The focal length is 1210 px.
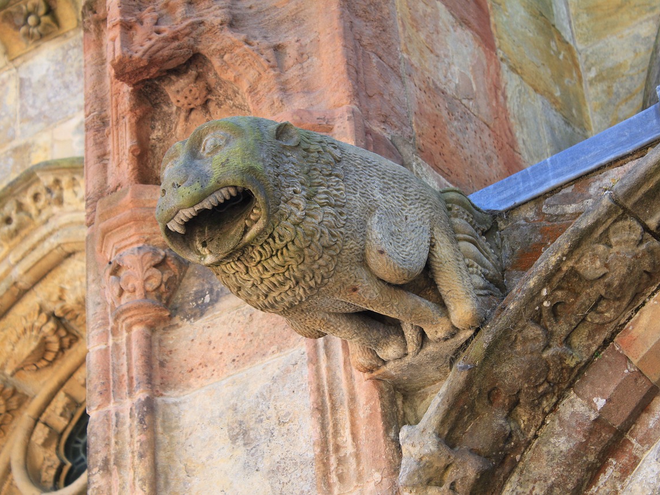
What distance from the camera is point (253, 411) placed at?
3597 mm

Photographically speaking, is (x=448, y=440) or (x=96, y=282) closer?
(x=448, y=440)

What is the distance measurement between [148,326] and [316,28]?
1144 millimetres

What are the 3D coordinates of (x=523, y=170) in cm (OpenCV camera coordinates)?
(59, -23, 367)

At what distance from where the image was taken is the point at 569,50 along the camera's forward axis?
5.71 metres

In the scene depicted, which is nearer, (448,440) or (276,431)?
(448,440)

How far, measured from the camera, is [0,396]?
618 centimetres

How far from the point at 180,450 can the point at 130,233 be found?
81 cm

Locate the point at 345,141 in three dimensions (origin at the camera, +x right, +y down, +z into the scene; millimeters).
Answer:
(48, -326, 3707)

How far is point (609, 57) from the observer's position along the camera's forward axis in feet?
18.8

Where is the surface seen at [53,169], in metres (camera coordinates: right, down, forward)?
(-1.43, -0.41, 6.27)

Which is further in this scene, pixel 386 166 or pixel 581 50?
pixel 581 50

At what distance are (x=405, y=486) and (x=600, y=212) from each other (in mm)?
825

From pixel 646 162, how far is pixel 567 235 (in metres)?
0.26

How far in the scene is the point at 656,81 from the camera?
511 cm

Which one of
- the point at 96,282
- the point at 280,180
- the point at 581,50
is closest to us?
the point at 280,180

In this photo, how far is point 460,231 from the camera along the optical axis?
339cm

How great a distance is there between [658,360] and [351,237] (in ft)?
2.63

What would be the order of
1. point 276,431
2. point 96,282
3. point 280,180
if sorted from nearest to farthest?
point 280,180
point 276,431
point 96,282

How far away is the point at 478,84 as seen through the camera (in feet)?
15.6

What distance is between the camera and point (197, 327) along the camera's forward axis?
389cm

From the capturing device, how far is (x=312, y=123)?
12.3 feet

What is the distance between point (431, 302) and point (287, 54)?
4.04 feet
